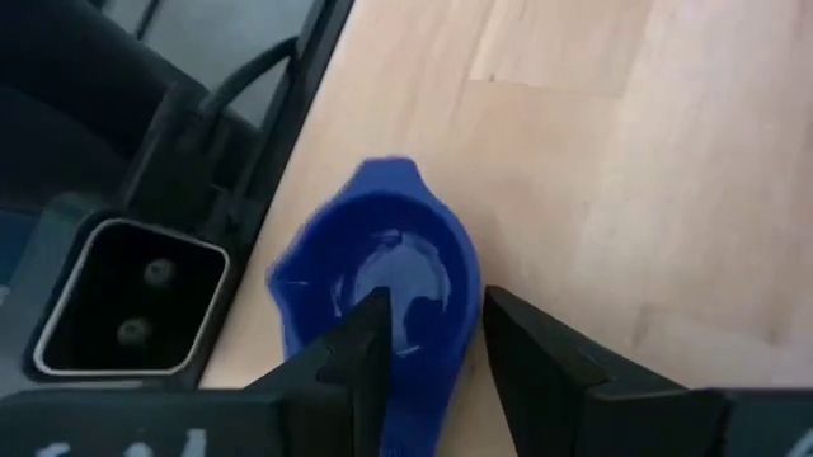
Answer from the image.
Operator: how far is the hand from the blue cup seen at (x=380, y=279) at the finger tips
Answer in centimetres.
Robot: The fingertips are 1.7 cm from the blue cup seen at (x=380, y=279).
